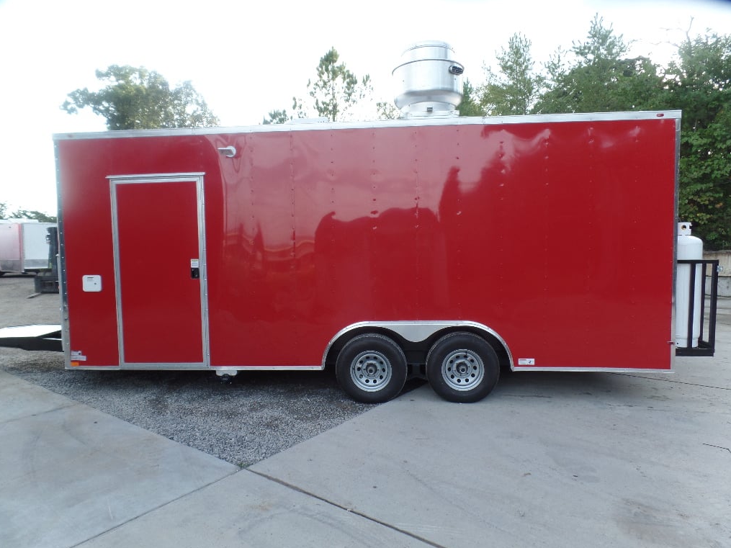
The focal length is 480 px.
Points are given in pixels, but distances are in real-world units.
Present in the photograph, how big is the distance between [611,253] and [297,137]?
3452 millimetres

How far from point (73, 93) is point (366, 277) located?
95.6 ft

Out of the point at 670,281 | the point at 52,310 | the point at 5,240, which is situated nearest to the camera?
the point at 670,281

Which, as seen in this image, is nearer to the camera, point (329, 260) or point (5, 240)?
point (329, 260)

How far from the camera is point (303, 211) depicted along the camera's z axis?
5.11 metres

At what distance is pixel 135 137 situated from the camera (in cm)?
517

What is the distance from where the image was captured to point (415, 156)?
16.4 ft

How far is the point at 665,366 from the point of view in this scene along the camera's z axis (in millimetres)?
4881

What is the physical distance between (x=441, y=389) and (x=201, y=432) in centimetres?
247

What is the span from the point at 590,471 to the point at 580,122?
3.27 m

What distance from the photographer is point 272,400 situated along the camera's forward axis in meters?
5.41

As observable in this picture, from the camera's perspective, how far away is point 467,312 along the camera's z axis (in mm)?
5049

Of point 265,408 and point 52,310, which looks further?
point 52,310

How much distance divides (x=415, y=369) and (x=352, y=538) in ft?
8.86

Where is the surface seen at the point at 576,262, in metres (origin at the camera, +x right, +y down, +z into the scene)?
(2.16, -0.12, 4.92)

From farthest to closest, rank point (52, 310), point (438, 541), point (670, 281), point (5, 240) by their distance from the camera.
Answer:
point (5, 240), point (52, 310), point (670, 281), point (438, 541)

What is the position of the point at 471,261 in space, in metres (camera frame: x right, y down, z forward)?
(1.10, -0.13, 5.00)

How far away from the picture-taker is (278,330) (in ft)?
17.0

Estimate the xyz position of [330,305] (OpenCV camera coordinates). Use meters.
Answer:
(-0.37, 0.34, 5.14)

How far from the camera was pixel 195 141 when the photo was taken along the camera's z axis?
5122mm

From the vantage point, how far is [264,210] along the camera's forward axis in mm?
5131

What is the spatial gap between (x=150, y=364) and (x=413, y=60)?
4.62 m

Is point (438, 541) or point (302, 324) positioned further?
point (302, 324)
